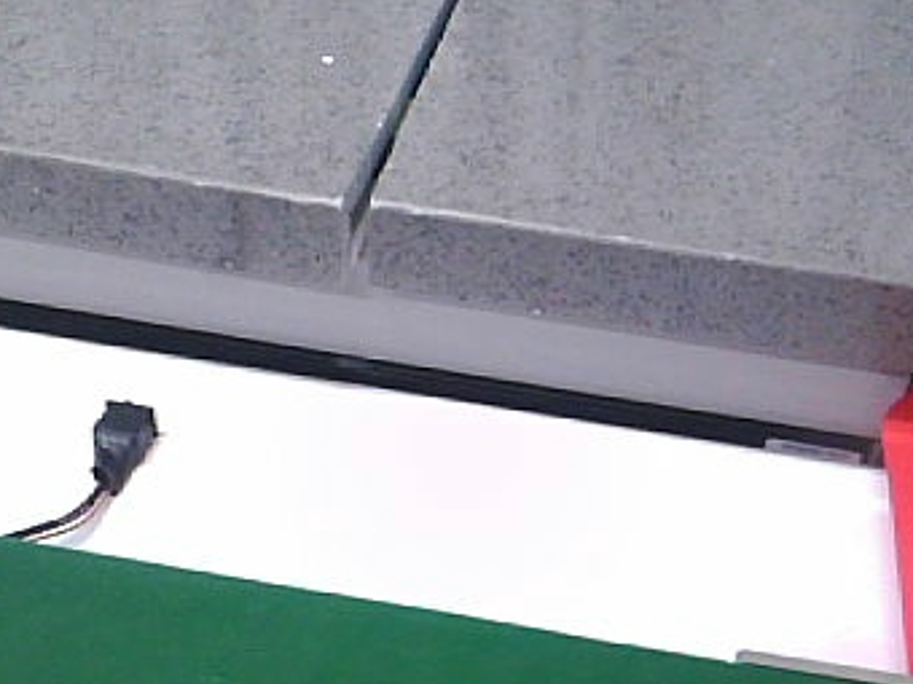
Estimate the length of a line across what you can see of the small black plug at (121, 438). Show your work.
Physical size ≈ 3.5 cm
Opposite edges: (97, 480), (140, 406)
Size in pixels = √((140 − 97)² + (480 − 406)²) = 86 px
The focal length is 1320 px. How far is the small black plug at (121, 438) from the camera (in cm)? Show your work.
Depth = focal length × physical size ÷ size in pixels = 1320 × 3.5 ÷ 86 = 53.7 cm
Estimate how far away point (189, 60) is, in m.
0.562
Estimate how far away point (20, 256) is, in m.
0.555
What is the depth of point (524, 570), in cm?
48.9
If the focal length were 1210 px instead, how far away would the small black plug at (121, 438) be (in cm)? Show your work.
Depth = focal length × physical size ÷ size in pixels = 1210 × 3.5 ÷ 86 = 49.2 cm
